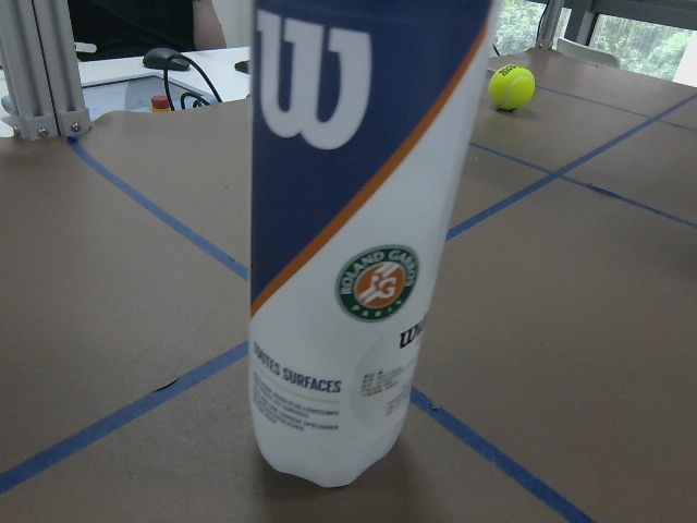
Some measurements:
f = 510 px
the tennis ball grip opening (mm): 66
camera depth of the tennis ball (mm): 756
